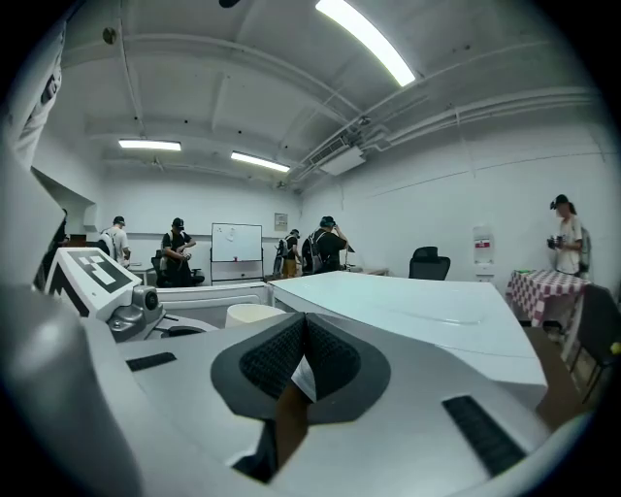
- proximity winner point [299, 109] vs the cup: the cup
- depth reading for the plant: not found
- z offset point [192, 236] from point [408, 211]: 0.93 m
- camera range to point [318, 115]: 2.16 m
